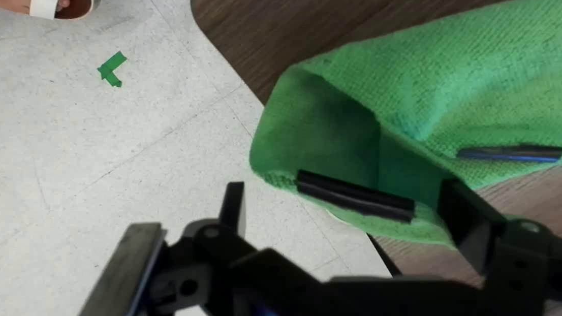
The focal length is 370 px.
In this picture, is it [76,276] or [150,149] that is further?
[76,276]

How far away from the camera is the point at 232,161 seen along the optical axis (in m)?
1.023

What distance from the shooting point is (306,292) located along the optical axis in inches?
3.24

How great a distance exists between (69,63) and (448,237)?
949 mm

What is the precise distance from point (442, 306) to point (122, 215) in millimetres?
1115

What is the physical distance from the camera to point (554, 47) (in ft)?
0.437

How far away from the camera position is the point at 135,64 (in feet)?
2.904

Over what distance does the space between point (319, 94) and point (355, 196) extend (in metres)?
0.049

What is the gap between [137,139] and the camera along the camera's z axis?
0.977 meters

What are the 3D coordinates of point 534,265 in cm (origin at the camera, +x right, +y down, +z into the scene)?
(6.2, 2.6, 9.1)

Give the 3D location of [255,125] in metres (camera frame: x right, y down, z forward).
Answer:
(-0.067, -0.085, 0.975)

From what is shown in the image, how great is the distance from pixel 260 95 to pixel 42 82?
91.4 cm

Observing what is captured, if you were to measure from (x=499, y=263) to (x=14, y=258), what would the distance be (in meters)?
1.342

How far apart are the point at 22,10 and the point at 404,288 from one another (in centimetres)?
70.6

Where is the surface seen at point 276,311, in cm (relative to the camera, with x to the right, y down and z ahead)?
(-0.1, 3.3, 8.1)

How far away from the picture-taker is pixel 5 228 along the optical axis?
3.473ft

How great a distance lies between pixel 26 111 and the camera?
915 millimetres

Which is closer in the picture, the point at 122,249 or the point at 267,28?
the point at 122,249

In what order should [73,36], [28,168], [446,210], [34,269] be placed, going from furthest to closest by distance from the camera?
[34,269]
[28,168]
[73,36]
[446,210]

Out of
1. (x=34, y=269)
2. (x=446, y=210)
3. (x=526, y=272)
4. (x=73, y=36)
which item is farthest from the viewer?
(x=34, y=269)

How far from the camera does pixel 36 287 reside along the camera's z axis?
1.164m

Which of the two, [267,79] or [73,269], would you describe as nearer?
[267,79]

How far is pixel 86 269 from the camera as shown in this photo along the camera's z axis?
1.154 meters
